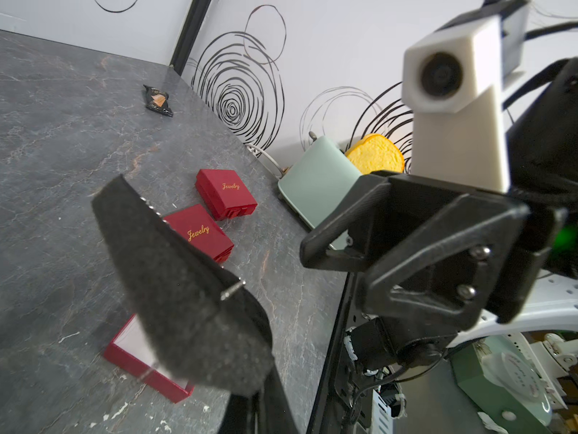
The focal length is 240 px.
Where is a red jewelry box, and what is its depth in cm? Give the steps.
Location: (128, 351)
Endpoints: (117, 333), (173, 402)
Size in pixels = √((173 - 117)² + (402 - 333)²) = 89 px
True size ≈ 7.9 cm
Distance = focal length · true size / size in pixels = 240 · 7.9 / 89 = 21.3 cm
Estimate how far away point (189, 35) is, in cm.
68.1
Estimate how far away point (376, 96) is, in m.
0.54
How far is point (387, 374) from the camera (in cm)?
42.4
